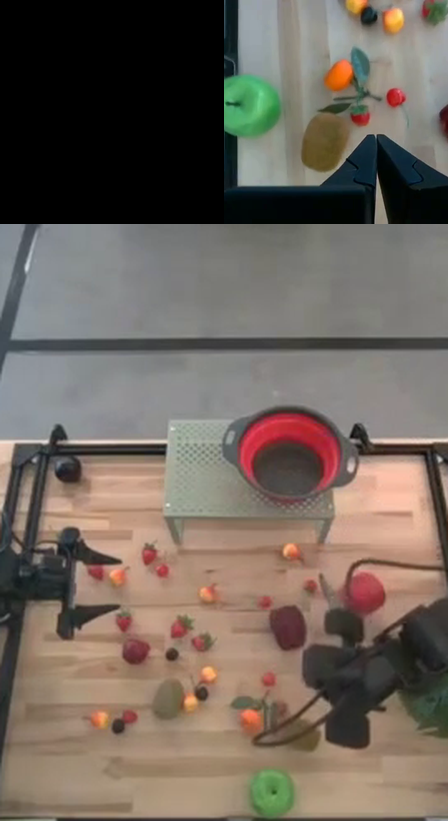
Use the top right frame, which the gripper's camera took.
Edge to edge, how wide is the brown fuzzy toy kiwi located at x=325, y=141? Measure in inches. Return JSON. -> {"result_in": 2.0}
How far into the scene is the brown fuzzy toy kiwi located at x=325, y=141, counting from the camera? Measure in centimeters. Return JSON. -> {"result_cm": 23.0}
